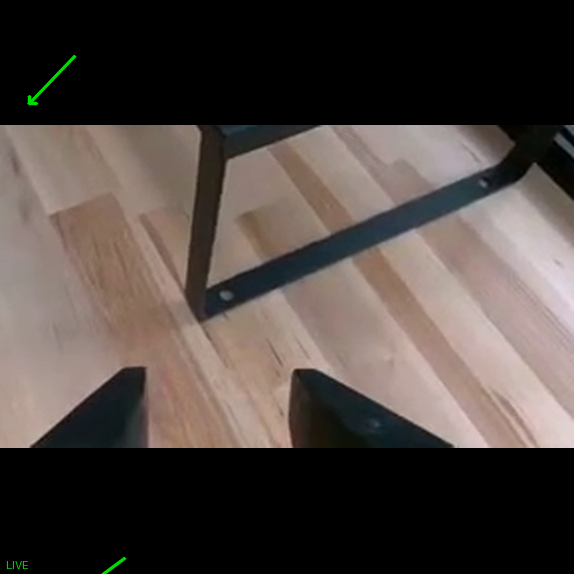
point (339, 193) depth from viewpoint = 0.369 metres
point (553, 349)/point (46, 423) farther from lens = point (553, 349)
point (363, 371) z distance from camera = 0.314 metres
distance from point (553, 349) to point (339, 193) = 0.132 metres
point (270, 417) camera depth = 0.294 metres
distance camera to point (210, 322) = 0.313 metres
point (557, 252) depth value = 0.373 metres
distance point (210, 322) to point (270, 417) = 0.054 metres
